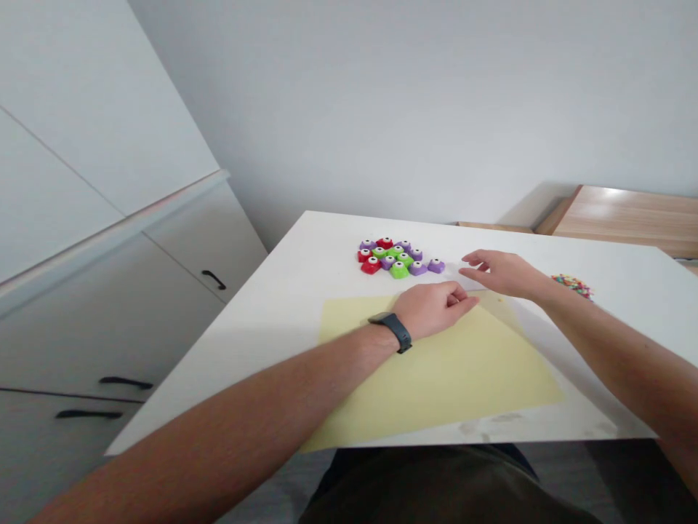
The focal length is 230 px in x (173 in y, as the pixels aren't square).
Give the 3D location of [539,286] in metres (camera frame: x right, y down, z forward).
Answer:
(0.237, 0.043, 0.233)

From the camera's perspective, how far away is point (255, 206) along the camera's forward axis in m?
1.08

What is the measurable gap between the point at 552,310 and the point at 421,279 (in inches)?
8.55

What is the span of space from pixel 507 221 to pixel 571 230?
371 mm

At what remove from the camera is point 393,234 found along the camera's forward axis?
0.49m

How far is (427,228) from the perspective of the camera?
0.50 meters

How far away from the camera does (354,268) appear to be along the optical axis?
1.418 ft

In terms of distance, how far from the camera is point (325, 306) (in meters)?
0.37

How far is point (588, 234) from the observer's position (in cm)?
86.9

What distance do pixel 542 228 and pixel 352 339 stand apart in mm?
1174

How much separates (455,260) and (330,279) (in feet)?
0.80

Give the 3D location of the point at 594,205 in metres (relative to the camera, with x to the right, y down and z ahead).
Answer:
(1.232, -0.388, 0.841)

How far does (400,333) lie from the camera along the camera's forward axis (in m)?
0.26

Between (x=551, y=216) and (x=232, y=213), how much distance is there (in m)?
1.30

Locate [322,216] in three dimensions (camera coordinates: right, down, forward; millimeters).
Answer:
(-56, -139, 568)

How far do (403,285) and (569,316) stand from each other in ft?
0.82

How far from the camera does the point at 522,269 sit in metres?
0.26

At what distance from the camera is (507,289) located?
26.8 cm
